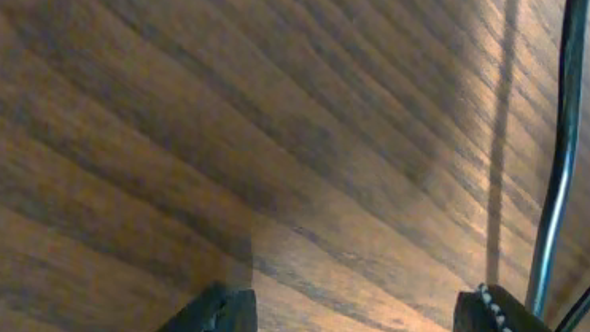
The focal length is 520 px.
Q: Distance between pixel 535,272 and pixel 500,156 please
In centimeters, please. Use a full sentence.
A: As the crow flies, pixel 535,272 to pixel 500,156 is 4.4 centimeters.
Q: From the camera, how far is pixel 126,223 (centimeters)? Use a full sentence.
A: The image puts pixel 126,223 at a depth of 9.2 centimeters.
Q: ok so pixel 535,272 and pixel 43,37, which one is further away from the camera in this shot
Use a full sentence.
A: Seen from the camera, of pixel 535,272 and pixel 43,37 the further one is pixel 535,272.
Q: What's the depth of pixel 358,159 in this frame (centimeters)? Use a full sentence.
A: From the viewpoint of this photo, pixel 358,159 is 11.2 centimeters away.
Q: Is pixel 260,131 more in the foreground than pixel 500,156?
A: Yes.
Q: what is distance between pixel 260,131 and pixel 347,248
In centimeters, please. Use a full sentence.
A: Measured point to point, pixel 260,131 and pixel 347,248 are 3.6 centimeters apart.
